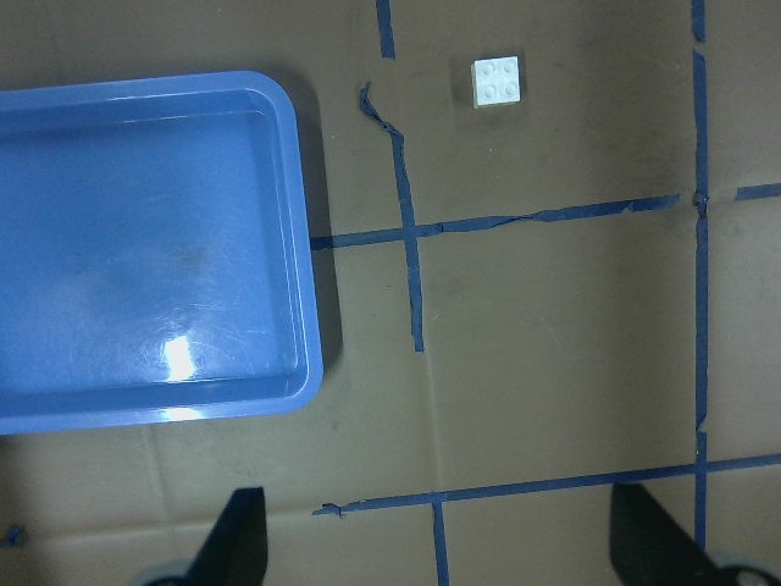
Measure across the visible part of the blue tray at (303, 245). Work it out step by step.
Real size ≈ 26.5 cm
Opposite edges: (138, 79), (163, 421)
Size in pixels = sqrt((163 - 138)^2 + (421 - 79)^2) = 343 px
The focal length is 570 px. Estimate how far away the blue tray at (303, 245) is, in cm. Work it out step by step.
Distance from the camera = focal length * real size / size in pixels = 570 * 26.5 / 343 = 44.0 cm
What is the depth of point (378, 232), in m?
0.463
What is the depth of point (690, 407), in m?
0.495
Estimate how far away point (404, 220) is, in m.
0.461
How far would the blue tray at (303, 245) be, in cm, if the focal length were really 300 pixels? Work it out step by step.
Distance from the camera = focal length * real size / size in pixels = 300 * 26.5 / 343 = 23.2 cm
